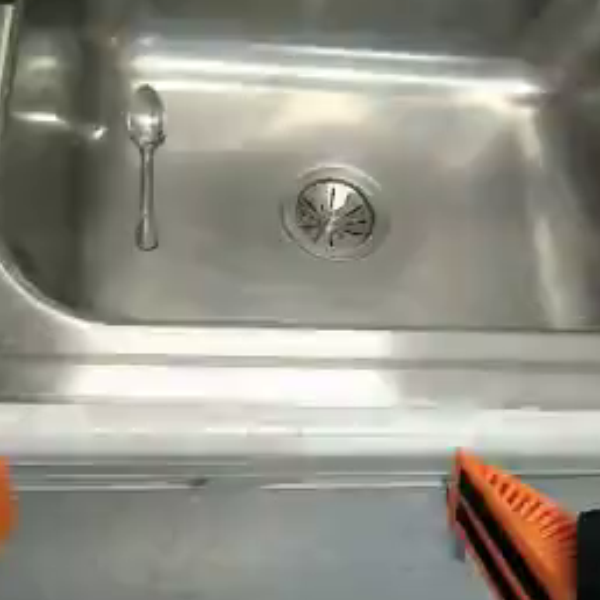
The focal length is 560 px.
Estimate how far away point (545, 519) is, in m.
0.14
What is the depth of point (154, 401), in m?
0.29
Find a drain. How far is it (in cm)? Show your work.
Location: (331, 212)
Opposite edges: (284, 217), (375, 217)
Size in pixels = 375 − 284 = 91 px
Real size ≈ 9.2 cm
Depth = focal length × real size ÷ size in pixels = 560 × 9.2 ÷ 91 = 56.6 cm
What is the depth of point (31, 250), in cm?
36.5
